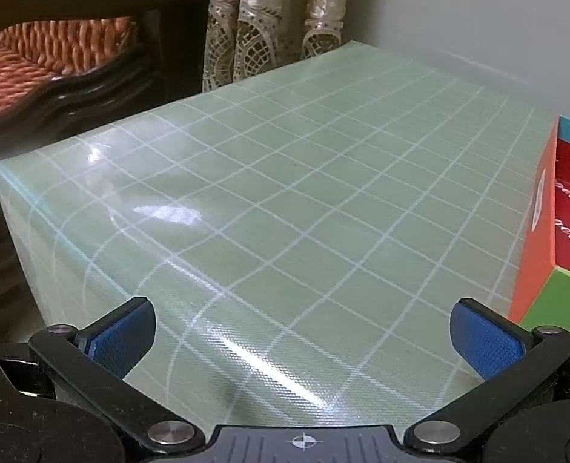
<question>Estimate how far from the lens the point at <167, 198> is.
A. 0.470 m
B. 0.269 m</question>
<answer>B</answer>
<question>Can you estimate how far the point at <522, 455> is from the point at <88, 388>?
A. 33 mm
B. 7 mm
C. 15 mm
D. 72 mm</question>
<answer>D</answer>
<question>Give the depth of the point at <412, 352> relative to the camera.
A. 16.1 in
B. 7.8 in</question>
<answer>B</answer>
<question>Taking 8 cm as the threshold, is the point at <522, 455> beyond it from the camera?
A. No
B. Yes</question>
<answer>A</answer>
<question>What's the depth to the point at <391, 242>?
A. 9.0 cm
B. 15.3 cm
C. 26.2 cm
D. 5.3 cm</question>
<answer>C</answer>
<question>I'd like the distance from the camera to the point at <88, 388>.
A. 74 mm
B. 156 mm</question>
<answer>A</answer>
